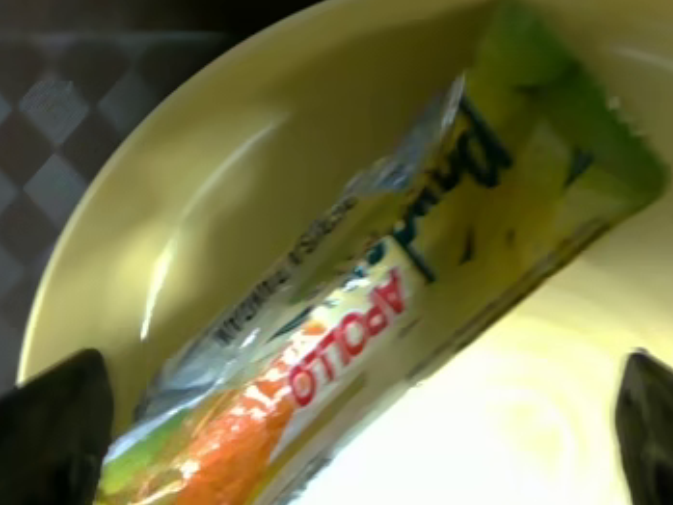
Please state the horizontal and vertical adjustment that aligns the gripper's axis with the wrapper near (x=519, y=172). right: 28 millimeters; up: 28 millimeters
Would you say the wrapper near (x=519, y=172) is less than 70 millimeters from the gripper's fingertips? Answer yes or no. yes
